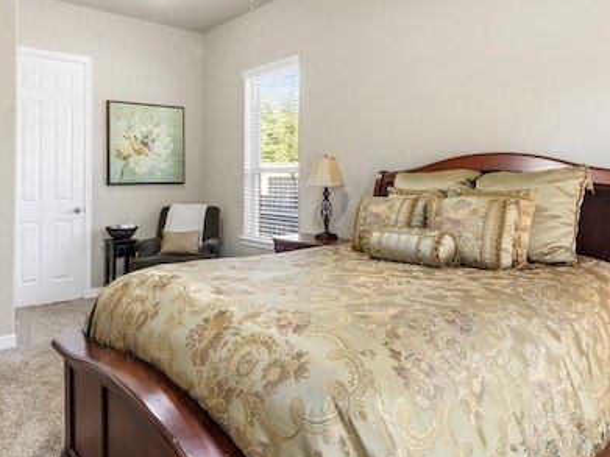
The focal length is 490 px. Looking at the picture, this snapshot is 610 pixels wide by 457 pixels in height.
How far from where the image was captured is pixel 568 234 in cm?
221

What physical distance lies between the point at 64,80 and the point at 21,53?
414 mm

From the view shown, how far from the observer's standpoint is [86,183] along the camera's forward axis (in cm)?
465

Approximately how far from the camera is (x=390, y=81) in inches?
134

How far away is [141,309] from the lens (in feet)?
5.26

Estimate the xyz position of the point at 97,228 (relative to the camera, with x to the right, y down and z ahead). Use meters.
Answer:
(-2.08, -0.01, 4.78)

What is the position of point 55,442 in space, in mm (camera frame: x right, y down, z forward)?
(-1123, 954, 2208)

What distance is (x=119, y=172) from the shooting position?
4839 mm

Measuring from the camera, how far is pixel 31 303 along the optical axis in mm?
4446

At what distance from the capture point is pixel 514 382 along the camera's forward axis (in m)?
1.27

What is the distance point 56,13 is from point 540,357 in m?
4.76

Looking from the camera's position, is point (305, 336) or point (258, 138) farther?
point (258, 138)

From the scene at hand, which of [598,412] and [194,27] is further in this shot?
[194,27]

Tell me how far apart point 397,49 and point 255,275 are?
2.23 m

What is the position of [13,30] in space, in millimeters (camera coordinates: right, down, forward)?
(-2020, -1372, 3197)

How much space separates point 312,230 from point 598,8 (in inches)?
97.0

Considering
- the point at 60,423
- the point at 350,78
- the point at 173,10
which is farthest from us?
the point at 173,10

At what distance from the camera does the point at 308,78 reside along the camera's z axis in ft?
13.2

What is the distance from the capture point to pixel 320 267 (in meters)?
2.12

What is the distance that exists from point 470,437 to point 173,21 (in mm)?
4898

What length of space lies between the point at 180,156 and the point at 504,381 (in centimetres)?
457

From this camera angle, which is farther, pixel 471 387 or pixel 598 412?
pixel 598 412

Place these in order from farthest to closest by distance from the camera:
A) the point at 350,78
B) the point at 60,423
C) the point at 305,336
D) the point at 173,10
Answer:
the point at 173,10 > the point at 350,78 > the point at 60,423 > the point at 305,336
